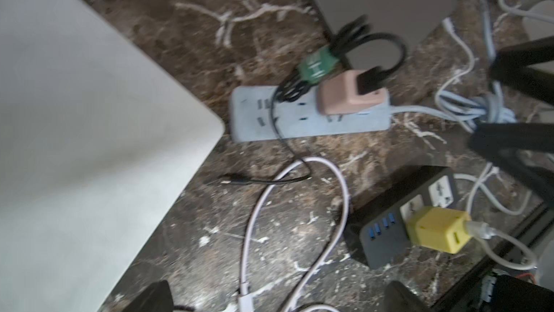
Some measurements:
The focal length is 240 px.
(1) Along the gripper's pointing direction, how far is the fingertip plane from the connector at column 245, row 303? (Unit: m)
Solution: 0.081
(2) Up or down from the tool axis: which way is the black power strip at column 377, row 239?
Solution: down
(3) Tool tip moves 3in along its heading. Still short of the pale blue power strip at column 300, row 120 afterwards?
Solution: yep
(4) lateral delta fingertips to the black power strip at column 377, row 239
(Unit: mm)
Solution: right: 108
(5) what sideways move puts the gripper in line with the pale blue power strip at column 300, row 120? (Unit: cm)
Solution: right: 2.4
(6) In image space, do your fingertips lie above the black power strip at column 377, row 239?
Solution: nope
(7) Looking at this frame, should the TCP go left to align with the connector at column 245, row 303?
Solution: yep
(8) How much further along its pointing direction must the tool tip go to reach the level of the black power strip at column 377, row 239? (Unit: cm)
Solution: 12.8
